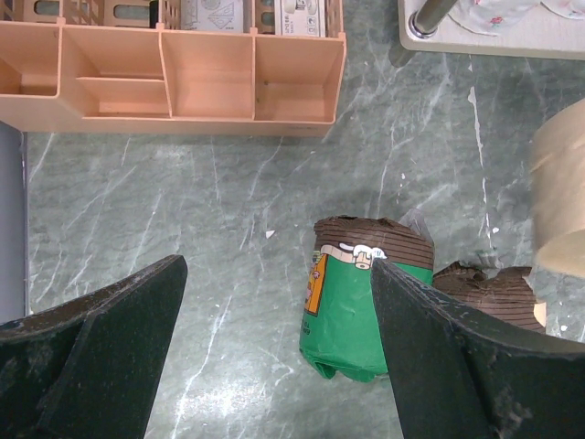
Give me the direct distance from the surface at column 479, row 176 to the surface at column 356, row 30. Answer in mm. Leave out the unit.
227
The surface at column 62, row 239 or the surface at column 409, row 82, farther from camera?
surface at column 409, row 82
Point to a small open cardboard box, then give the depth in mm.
no small open cardboard box in view
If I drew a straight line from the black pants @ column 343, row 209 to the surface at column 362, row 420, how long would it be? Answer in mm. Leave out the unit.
not in the image
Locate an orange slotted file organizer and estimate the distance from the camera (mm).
column 174, row 73, 349 mm
